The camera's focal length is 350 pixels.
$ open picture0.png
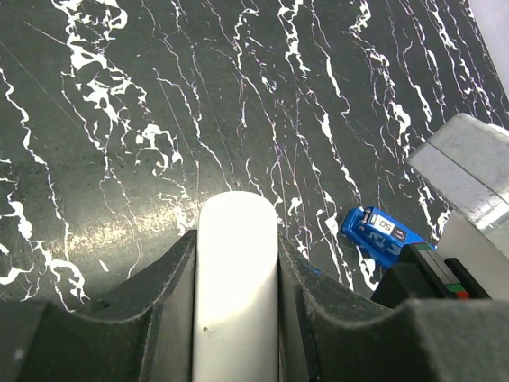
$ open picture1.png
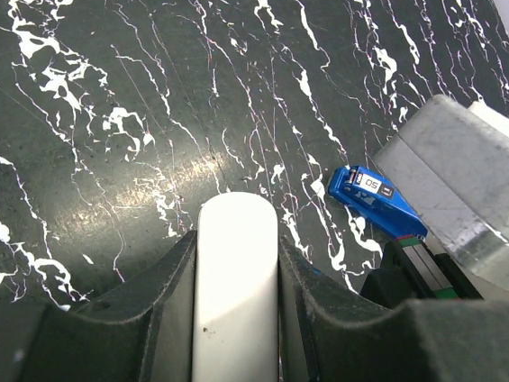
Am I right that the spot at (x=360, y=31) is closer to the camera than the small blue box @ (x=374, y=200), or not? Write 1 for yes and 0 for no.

0

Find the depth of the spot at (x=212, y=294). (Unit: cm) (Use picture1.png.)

11.4 centimetres

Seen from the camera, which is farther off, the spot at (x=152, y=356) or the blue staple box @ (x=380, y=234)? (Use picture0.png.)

The blue staple box @ (x=380, y=234)

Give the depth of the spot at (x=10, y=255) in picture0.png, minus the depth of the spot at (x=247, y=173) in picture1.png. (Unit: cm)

-9.3 centimetres

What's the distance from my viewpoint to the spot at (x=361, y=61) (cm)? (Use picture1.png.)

41.1 centimetres

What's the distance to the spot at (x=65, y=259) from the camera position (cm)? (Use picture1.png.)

25.9 centimetres

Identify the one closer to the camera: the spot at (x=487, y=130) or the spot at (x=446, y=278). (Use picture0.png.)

The spot at (x=487, y=130)

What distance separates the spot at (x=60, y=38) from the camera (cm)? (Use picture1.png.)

27.9 centimetres

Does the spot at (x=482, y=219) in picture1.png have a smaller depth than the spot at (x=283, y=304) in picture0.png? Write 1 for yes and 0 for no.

1

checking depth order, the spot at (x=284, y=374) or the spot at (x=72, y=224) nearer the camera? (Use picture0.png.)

The spot at (x=284, y=374)

